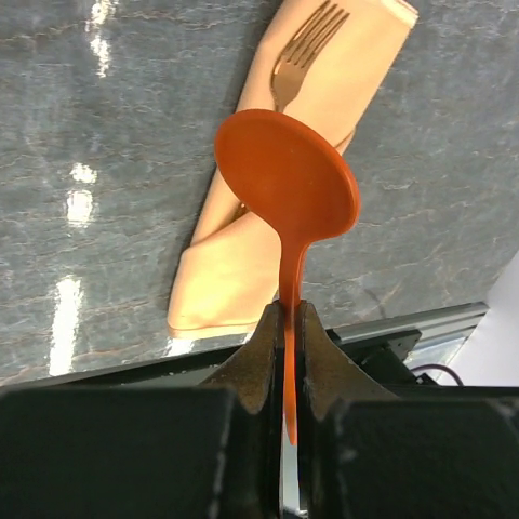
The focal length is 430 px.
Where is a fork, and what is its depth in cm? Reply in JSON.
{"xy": [297, 56], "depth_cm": 24.0}
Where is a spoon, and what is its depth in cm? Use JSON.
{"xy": [281, 168], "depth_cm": 12.2}
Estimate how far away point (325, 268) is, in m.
0.404
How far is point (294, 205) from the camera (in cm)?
12.7
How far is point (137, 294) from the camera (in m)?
0.297
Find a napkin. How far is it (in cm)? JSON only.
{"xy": [226, 281], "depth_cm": 30.5}
